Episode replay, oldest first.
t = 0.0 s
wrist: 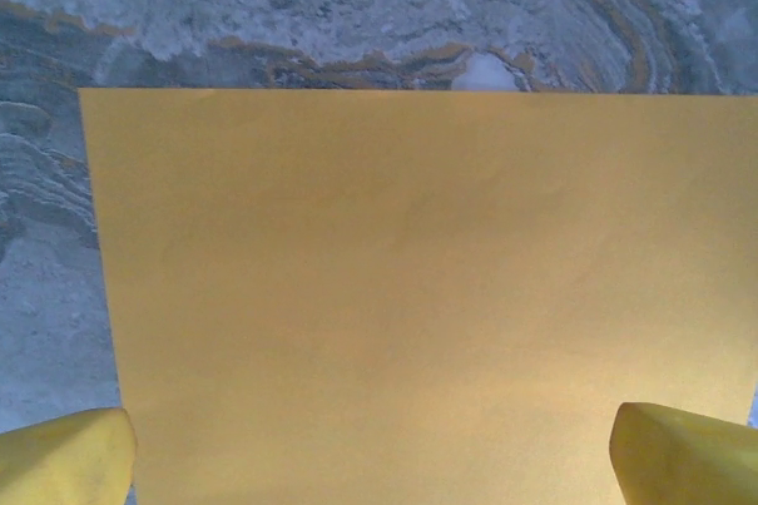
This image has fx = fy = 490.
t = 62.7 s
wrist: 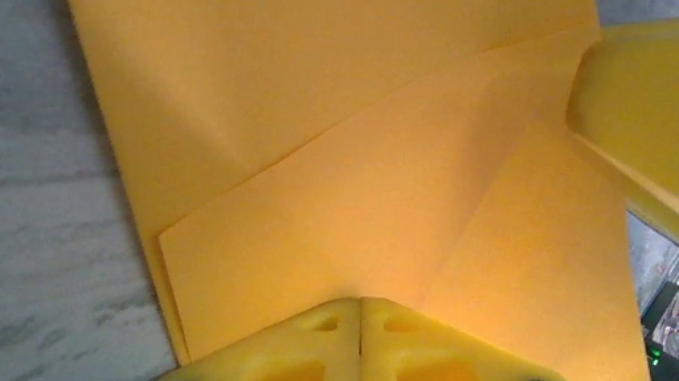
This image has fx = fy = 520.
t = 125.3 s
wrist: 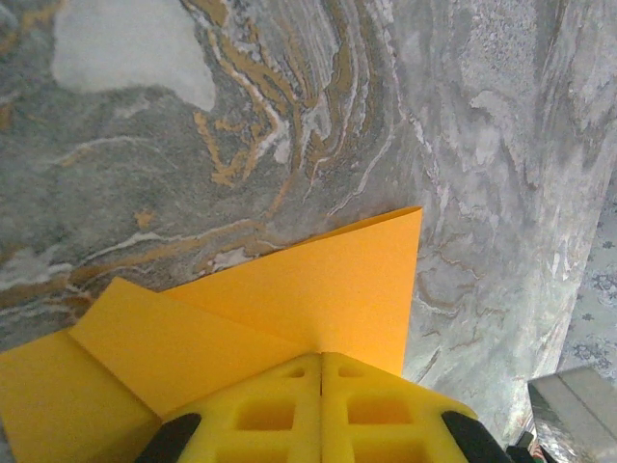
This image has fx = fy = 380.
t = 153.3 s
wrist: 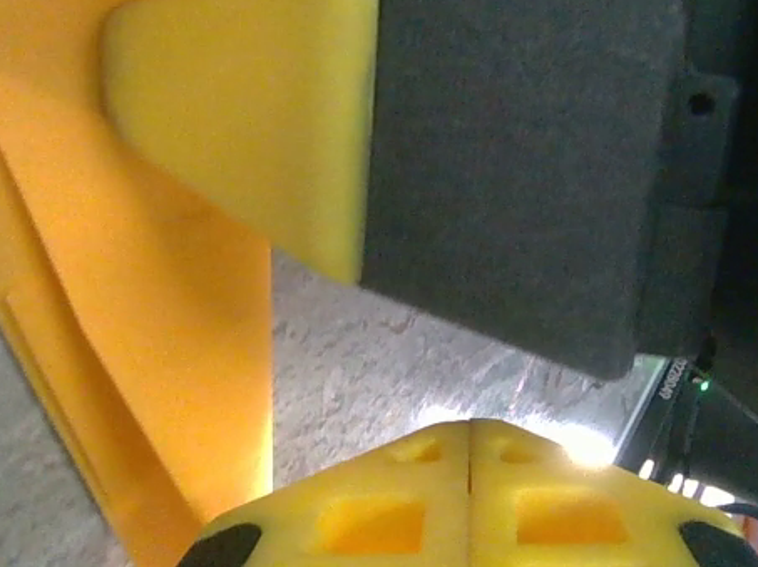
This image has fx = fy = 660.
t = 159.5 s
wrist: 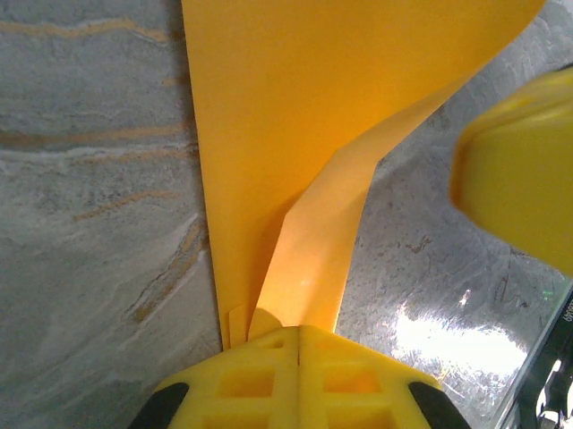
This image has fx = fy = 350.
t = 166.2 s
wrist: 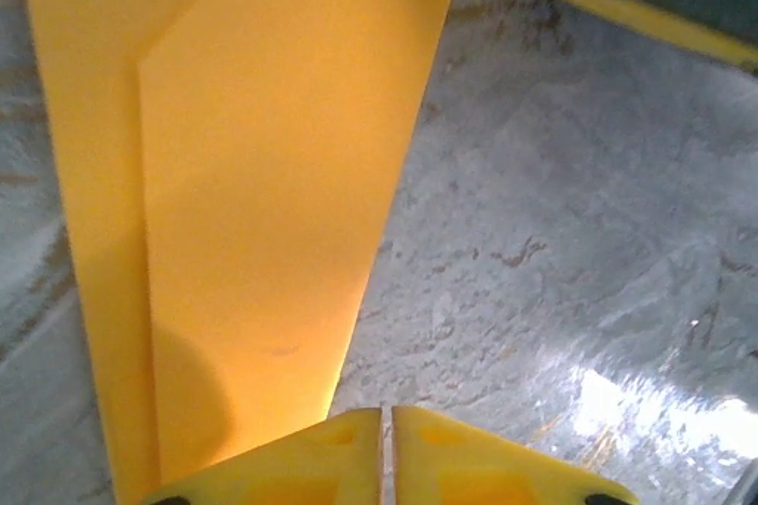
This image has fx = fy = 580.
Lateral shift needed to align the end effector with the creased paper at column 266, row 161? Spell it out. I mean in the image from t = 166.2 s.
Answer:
two centimetres to the left
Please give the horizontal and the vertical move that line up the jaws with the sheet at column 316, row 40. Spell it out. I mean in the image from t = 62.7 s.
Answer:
one centimetre to the left, five centimetres up
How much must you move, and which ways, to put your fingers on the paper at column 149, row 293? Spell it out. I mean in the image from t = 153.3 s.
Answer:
four centimetres to the left, two centimetres up, one centimetre forward
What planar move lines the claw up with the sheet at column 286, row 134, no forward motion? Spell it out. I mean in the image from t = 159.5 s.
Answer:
zero centimetres to the left, five centimetres up
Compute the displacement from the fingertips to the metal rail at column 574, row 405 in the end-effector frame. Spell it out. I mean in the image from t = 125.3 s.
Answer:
nine centimetres to the right, three centimetres down, two centimetres forward
